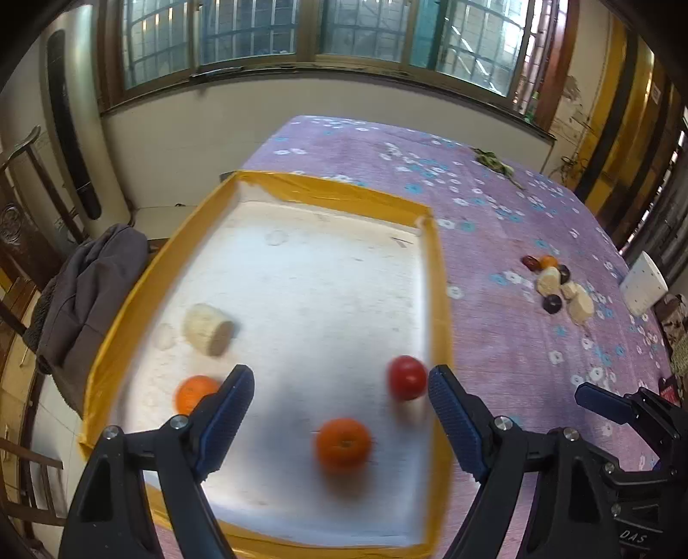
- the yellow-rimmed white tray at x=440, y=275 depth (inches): 8.3
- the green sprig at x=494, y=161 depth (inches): 19.4
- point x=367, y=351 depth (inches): 7.8
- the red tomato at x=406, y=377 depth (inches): 6.5
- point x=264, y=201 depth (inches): 11.5
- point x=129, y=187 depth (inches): 52.0
